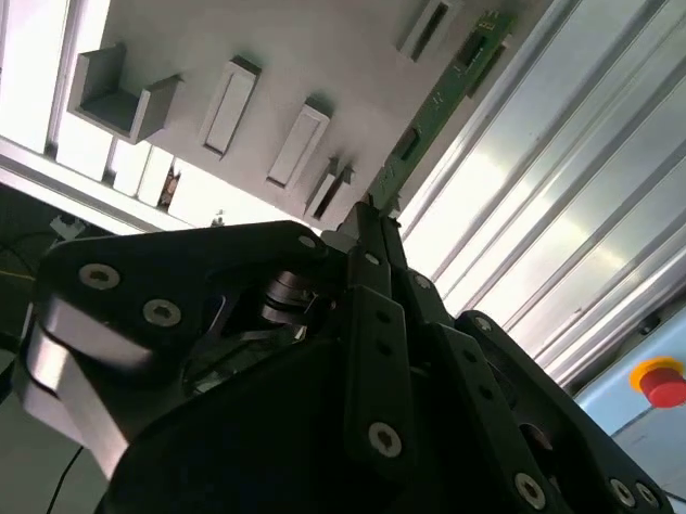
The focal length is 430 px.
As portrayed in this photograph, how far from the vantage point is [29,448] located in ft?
4.655

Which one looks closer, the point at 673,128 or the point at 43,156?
the point at 673,128

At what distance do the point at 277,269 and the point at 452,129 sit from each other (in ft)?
0.626

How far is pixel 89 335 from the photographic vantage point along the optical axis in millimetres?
69

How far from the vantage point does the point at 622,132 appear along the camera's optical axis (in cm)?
26.3

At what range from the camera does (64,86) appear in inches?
10.43

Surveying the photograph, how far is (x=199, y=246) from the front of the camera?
9.4 cm

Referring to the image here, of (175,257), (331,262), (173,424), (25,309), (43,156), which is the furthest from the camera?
(25,309)

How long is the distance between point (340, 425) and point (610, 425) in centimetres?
38.0

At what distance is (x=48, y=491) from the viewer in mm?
1394

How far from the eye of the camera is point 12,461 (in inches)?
54.31

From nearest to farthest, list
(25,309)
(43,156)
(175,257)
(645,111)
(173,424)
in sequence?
(173,424) < (175,257) < (645,111) < (43,156) < (25,309)

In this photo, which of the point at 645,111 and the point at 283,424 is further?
the point at 645,111

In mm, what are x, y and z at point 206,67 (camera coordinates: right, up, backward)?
(-79, 110, -246)

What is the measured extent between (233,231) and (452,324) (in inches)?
2.47

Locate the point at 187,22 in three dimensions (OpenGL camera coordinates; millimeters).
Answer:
(-86, 130, -234)

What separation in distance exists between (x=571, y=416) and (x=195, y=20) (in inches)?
9.97

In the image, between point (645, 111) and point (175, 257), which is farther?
point (645, 111)

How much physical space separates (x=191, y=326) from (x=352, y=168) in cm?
21.5

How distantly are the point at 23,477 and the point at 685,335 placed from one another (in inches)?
70.45

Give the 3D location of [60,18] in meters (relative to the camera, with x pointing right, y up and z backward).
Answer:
(-0.163, 0.137, -0.244)

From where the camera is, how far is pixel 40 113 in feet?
0.897

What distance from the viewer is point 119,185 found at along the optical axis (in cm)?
29.7
